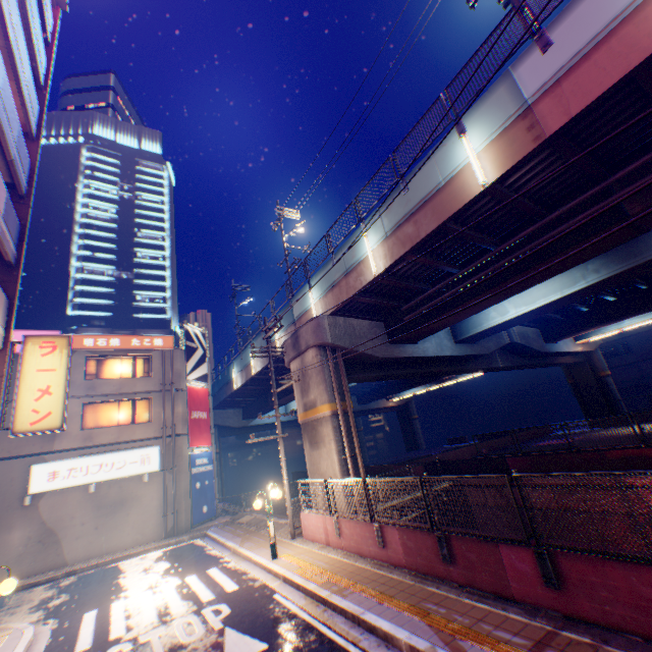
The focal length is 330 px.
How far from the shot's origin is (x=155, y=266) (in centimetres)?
5391

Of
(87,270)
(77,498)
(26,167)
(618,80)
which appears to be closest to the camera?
(618,80)

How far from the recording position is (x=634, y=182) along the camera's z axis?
9148mm

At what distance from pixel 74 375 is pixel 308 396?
15.0 meters

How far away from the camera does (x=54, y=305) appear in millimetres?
44750

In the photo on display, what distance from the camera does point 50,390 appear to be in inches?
438

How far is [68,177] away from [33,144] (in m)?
50.5

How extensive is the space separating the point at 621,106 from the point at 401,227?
621cm

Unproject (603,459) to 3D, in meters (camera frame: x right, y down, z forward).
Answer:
(11.60, 5.60, 13.62)

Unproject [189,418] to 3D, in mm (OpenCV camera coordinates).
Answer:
(-9478, 6425, 22719)

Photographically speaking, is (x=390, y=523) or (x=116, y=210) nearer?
(x=390, y=523)

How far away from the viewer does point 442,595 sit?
6.89 meters

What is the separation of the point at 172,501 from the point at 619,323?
3555 cm

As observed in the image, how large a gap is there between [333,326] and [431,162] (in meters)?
8.11

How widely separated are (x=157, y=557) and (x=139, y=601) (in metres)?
6.07

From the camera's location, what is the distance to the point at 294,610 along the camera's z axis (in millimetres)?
7934

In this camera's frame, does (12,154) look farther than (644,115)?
Yes

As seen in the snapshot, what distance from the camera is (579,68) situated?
7387mm

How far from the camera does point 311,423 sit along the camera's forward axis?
628 inches

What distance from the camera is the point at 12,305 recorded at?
11539 mm

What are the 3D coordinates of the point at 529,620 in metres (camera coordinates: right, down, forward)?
(3.46, 5.02, 5.55)

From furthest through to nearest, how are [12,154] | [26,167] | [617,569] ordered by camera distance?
[26,167]
[12,154]
[617,569]

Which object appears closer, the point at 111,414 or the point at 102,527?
the point at 102,527
